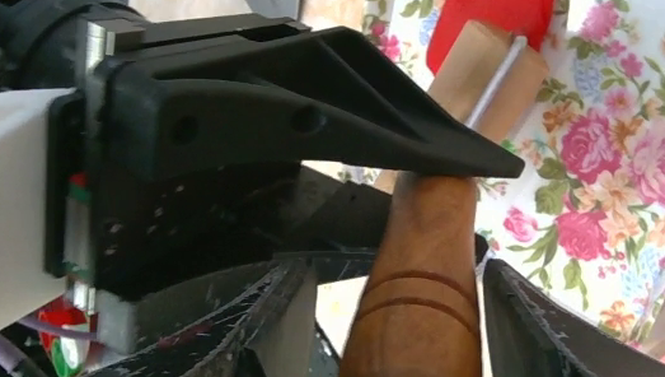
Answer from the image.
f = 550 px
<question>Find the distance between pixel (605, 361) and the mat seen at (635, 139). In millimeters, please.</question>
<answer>Just about 174 millimeters.</answer>
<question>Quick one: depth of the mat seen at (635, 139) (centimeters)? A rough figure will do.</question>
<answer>I'd estimate 22 centimeters.</answer>
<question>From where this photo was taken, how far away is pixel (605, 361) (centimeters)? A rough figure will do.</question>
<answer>About 8 centimeters from the camera.</answer>
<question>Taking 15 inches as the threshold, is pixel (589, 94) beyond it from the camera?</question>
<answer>no</answer>
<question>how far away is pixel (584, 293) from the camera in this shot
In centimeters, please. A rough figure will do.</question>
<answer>Somewhere near 24 centimeters.</answer>
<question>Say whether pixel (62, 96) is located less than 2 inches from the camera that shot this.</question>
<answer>no</answer>
